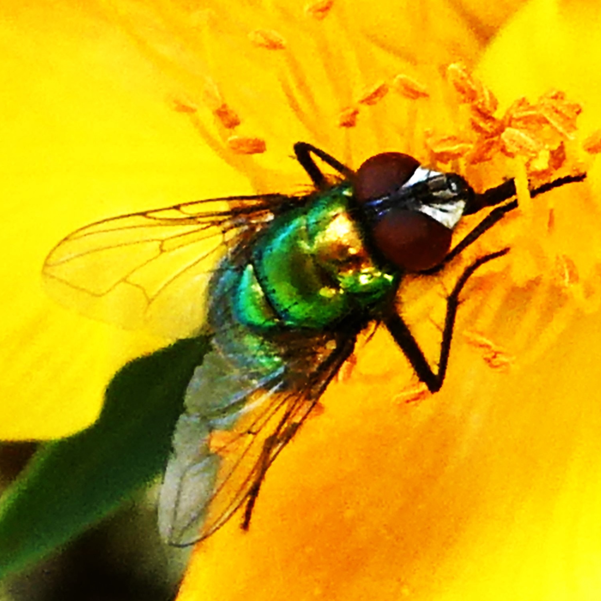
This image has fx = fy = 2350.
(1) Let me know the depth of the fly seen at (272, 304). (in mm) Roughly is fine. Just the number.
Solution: 53
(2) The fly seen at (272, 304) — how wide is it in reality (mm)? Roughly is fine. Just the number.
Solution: 5
